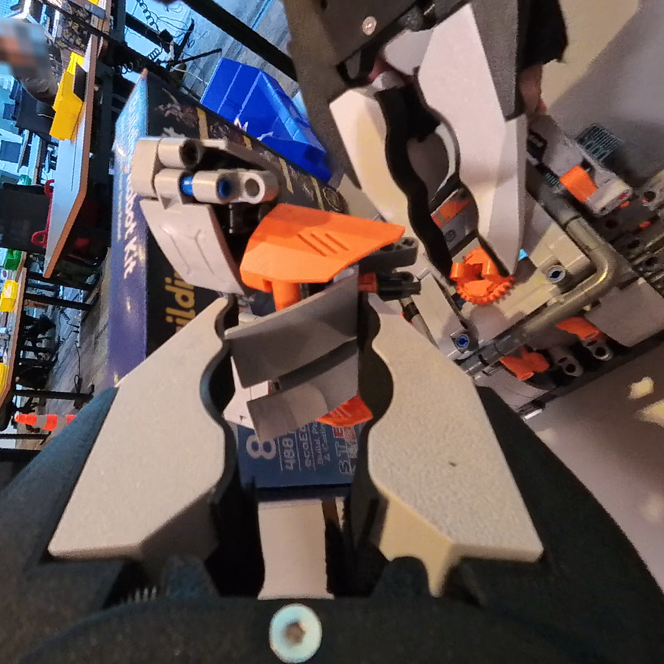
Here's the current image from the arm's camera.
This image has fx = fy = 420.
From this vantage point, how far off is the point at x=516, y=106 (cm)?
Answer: ~15.5 cm
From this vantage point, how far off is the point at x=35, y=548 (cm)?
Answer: ~5.8 cm
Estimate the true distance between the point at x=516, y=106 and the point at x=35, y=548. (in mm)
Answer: ~182 mm
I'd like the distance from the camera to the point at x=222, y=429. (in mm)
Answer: ~81 mm
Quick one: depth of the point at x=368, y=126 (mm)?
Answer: ~188 mm
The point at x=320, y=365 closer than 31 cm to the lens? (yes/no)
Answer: yes
